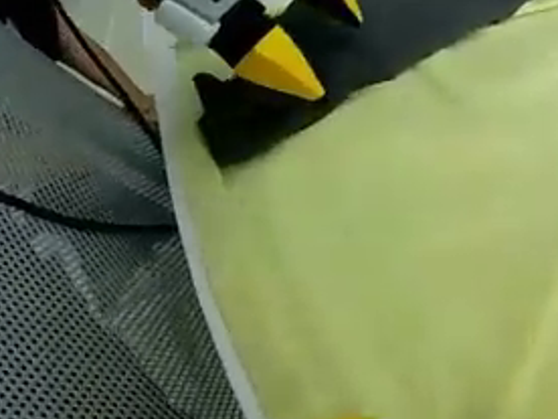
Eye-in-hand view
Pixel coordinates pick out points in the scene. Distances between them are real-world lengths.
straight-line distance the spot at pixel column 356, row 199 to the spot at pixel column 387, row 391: 8.4 centimeters.
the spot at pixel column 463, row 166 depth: 17.3 centimeters.
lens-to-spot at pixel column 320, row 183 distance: 19.7 centimeters.
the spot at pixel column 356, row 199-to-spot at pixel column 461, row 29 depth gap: 4.1 centimeters.
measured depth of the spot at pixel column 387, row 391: 13.4 centimeters.
